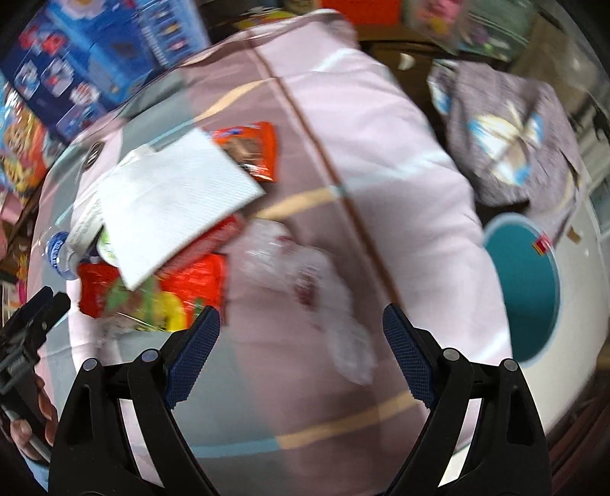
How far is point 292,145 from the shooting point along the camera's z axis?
0.247 metres

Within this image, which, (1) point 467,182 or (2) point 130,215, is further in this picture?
(1) point 467,182

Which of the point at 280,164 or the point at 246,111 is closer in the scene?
the point at 280,164

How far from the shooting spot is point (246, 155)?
0.212 meters

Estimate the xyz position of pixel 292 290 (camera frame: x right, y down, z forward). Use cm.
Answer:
(-0.6, 3.2, 16.6)

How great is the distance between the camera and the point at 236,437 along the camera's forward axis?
0.515 ft

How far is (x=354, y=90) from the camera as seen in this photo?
23.0 cm

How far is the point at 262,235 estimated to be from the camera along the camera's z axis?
0.176 meters

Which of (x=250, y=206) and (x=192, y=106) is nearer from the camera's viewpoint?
(x=250, y=206)

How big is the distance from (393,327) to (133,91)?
544mm

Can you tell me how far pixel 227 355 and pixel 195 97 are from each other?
369 millimetres

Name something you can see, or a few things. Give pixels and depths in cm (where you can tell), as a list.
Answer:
- orange wrapper [251, 152]: 21.5 cm
- white paper sheet [171, 198]: 17.2 cm
- crushed clear plastic bottle [305, 282]
- teal bin [525, 289]

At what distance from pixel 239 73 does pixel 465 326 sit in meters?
0.447

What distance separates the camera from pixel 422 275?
183 mm

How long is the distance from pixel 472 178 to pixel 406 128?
187 millimetres

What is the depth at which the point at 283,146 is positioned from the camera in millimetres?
248

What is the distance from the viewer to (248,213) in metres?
0.226

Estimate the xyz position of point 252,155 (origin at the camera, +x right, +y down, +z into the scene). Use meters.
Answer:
(-0.048, -0.088, 0.216)
